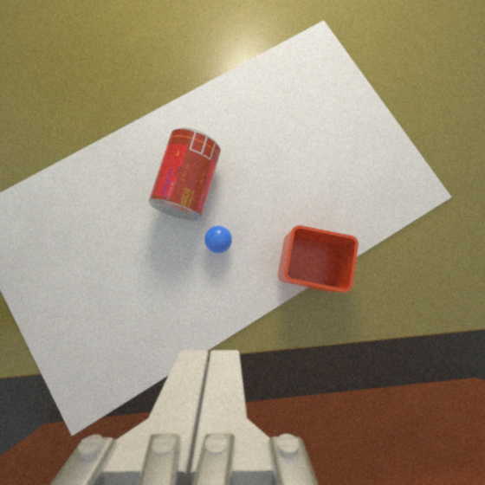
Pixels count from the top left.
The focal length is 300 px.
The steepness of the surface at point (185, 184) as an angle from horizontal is 21 deg.
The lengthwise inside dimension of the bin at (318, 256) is 3 in.
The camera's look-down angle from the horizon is 82 deg.
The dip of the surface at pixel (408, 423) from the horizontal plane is 90 deg.
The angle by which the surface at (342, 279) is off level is 90 deg.
